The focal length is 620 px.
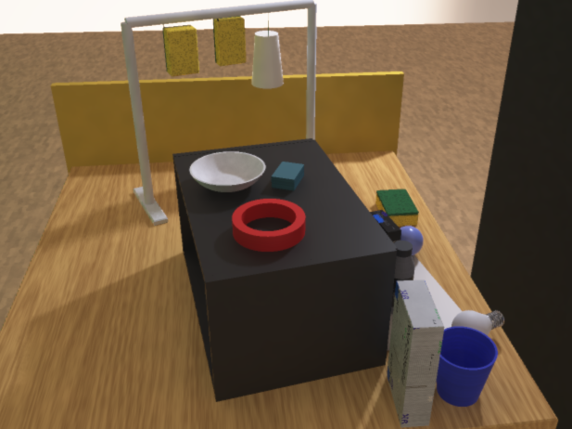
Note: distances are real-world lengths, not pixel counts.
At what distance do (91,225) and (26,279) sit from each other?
0.193m

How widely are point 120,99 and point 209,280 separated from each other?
2.655 feet

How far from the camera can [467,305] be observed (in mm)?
1046

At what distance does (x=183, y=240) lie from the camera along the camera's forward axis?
1166 millimetres

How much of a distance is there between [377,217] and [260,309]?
1.268 ft

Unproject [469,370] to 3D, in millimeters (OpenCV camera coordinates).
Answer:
(242, 206, 807)

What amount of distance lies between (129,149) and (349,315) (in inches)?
33.55

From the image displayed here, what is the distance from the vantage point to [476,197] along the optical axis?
106.39 inches

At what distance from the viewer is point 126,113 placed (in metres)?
1.459

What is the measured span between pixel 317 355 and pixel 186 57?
0.636 meters

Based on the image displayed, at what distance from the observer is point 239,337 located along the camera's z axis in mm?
826

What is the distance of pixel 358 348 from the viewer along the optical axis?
0.896 meters

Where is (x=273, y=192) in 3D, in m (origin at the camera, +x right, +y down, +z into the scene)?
(-0.019, -0.034, 0.964)

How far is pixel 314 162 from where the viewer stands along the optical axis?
1.058 m

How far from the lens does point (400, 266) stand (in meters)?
0.978

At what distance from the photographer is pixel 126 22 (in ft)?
3.724

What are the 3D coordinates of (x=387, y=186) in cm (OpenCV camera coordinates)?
(23.7, -6.5, 141.8)

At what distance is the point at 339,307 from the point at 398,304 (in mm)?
82
